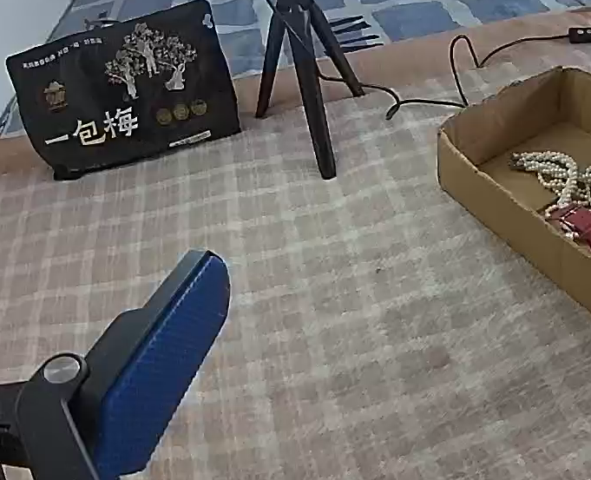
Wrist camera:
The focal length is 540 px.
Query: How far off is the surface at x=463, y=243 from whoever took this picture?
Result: approximately 40.4 centimeters
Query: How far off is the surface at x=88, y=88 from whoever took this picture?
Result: approximately 50.5 centimeters
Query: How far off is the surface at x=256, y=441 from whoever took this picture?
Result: approximately 33.4 centimeters
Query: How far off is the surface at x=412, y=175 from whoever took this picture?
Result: approximately 46.7 centimeters
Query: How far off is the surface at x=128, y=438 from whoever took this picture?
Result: approximately 8.7 centimeters
